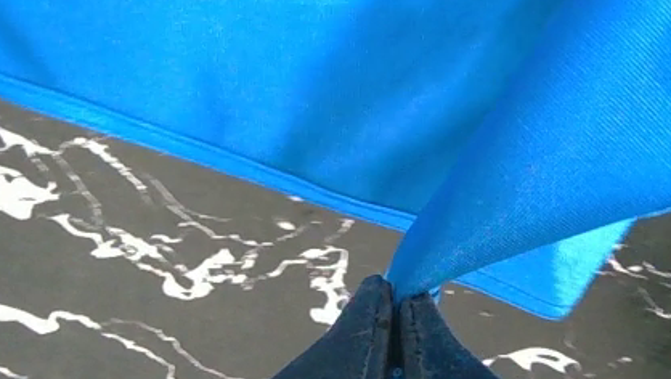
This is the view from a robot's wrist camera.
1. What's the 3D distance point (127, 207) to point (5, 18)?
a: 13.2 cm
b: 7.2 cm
b
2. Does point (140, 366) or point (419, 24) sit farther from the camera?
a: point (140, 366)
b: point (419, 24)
a
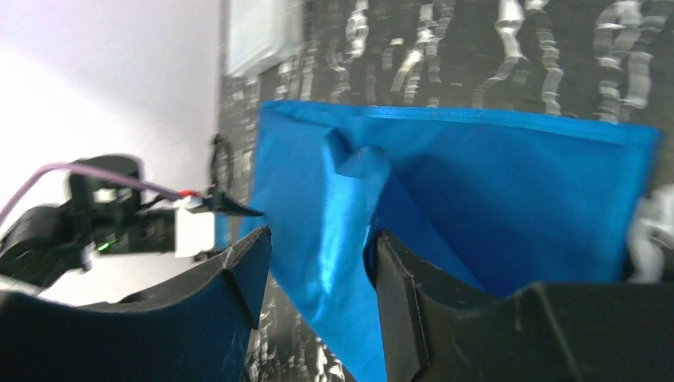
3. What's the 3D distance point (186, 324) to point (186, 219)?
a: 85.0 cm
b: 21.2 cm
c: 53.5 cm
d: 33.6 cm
d
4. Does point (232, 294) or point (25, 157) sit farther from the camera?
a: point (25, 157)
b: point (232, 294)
a
